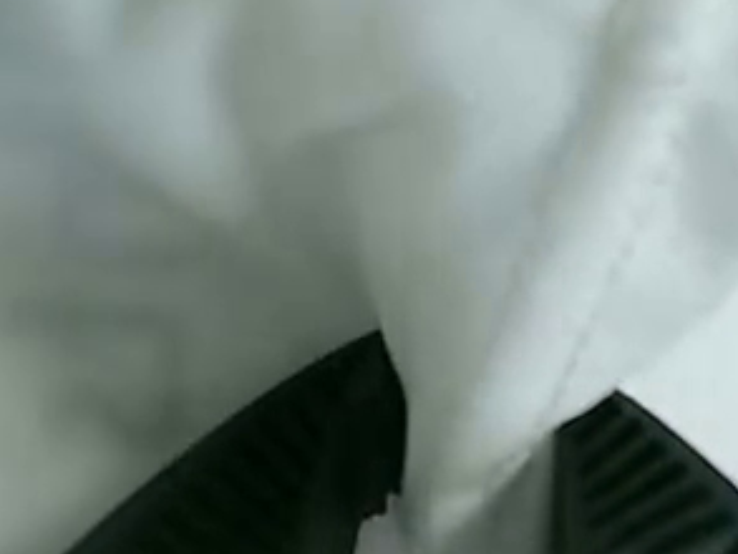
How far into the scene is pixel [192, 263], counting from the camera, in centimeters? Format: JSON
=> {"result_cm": 17.5}
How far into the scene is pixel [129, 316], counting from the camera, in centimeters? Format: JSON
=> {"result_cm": 17.7}
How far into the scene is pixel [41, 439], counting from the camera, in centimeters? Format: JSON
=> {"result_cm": 17.3}
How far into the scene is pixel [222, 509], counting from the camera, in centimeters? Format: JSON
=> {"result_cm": 10.5}
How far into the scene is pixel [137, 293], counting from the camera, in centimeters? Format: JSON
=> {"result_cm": 17.7}
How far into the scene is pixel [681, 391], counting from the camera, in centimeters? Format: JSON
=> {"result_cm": 22.6}
